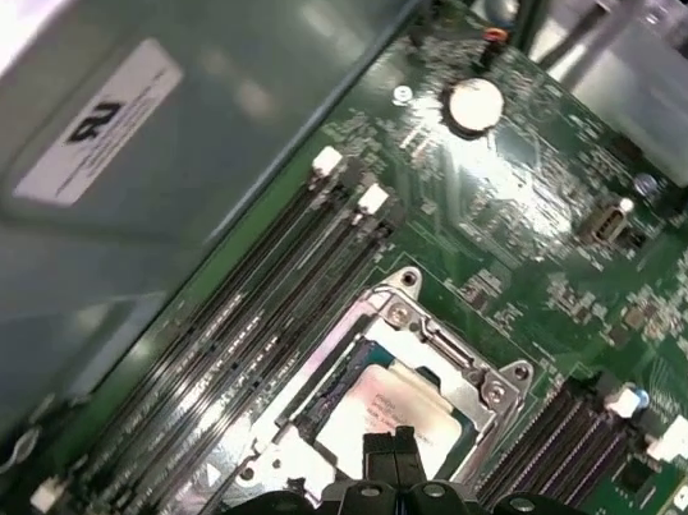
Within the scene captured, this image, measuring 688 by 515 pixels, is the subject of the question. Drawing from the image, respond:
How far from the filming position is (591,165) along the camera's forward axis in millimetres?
193

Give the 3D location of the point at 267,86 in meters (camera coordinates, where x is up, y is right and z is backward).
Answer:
(0.043, -0.019, -0.126)

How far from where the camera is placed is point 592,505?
0.181 meters

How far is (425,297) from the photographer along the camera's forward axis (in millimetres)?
191

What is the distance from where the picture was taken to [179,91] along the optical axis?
9.2 centimetres

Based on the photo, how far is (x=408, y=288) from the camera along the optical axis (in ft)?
0.622

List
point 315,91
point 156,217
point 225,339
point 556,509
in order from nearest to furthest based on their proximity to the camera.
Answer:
point 556,509 → point 156,217 → point 315,91 → point 225,339

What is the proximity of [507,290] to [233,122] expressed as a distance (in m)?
0.121

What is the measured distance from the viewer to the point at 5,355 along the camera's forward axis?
11.5 centimetres

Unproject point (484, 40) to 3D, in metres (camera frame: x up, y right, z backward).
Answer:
(0.084, 0.054, -0.192)

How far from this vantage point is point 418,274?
0.190m

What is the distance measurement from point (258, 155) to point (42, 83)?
101 mm

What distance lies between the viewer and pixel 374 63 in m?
0.192

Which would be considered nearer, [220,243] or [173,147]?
[173,147]

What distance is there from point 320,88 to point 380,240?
0.185 feet

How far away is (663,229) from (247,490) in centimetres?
18.8

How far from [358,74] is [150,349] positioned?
128 mm

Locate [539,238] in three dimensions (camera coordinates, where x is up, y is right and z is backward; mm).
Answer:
(7, 75, -192)

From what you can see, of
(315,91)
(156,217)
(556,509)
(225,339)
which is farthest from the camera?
(225,339)

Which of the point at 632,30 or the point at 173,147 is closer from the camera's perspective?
the point at 173,147

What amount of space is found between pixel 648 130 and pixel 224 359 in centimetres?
19.5

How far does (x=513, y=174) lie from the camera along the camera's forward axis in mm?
192

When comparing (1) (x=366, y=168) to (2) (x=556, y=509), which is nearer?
(2) (x=556, y=509)
